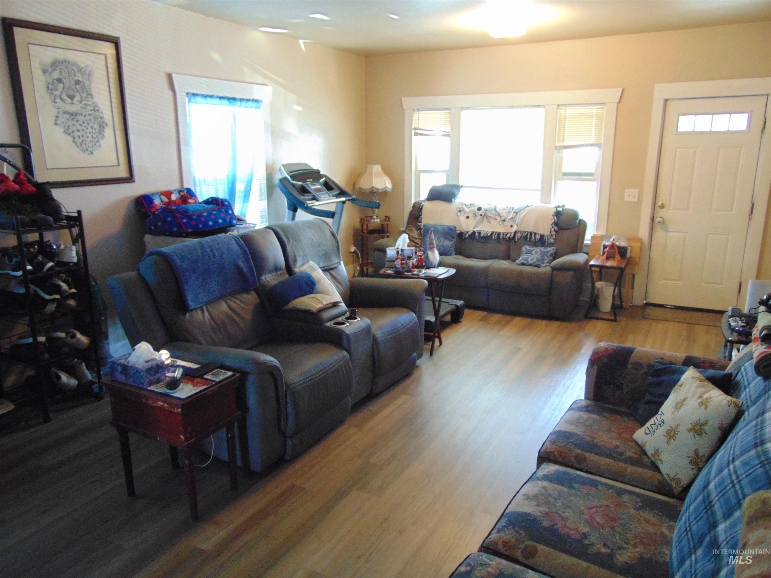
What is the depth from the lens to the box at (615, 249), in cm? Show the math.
Opposite edges: (602, 253), (629, 253)
Actual size across the view ≈ 27.7 cm
Size in the image = 629 - 602 = 27 px
Focal length ≈ 560 px
Depth = focal length * actual size / size in the image = 560 * 27.7 / 27 = 574.5 cm
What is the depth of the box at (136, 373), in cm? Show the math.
Opposite edges: (108, 367), (165, 375)
Actual size across the view ≈ 24.5 cm
Size in the image = sqrt((165 - 108)^2 + (375 - 367)^2) = 58 px
Depth = focal length * actual size / size in the image = 560 * 24.5 / 58 = 236.6 cm
